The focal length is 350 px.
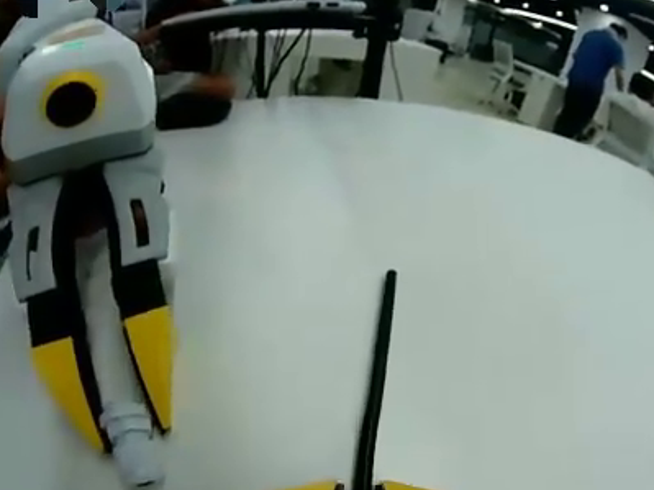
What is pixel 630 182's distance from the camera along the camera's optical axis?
1.622 feet

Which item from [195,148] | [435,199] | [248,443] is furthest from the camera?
[195,148]

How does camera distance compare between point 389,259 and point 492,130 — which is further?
point 492,130

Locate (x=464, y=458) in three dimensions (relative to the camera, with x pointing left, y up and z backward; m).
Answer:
(-0.058, -0.087, -0.116)

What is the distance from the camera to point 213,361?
0.147m

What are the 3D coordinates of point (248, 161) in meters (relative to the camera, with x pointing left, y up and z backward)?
(0.070, 0.077, -0.303)

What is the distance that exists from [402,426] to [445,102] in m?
4.153

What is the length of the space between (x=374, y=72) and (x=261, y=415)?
0.622 m

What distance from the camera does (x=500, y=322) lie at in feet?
0.583

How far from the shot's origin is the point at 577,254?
245 mm

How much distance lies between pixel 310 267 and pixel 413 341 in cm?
7.2

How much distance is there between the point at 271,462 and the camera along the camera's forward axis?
113 millimetres

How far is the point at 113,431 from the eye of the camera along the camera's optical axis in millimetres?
98

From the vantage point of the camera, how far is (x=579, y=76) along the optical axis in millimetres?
2315

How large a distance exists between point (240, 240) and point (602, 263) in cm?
30.3

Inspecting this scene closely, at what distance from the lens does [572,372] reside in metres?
0.152

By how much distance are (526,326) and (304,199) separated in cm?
17.5

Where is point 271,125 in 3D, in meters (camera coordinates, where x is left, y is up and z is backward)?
(0.064, 0.139, -0.380)

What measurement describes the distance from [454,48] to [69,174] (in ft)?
19.559

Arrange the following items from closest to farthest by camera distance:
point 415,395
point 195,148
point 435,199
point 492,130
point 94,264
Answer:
1. point 415,395
2. point 94,264
3. point 435,199
4. point 195,148
5. point 492,130

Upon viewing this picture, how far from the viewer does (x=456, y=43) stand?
4.649m

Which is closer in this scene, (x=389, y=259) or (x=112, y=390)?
(x=112, y=390)

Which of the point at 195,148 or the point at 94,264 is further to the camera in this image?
the point at 195,148
